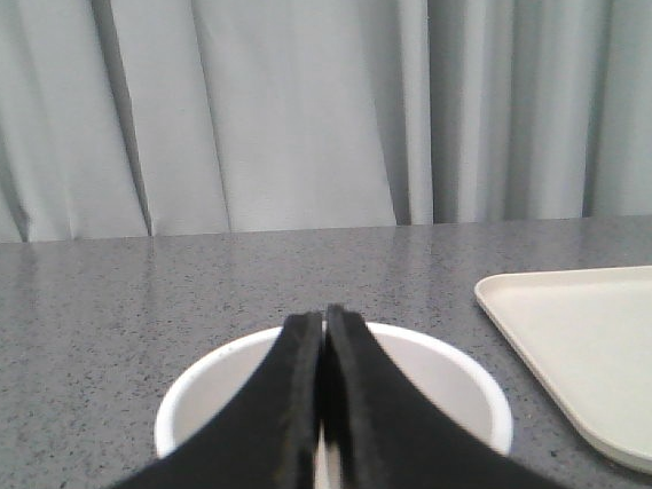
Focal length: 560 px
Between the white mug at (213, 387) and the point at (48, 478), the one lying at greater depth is the point at (48, 478).
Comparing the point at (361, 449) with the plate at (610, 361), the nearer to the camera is the point at (361, 449).
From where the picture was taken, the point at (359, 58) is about 59.2 centimeters away.
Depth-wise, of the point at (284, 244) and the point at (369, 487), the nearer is the point at (369, 487).
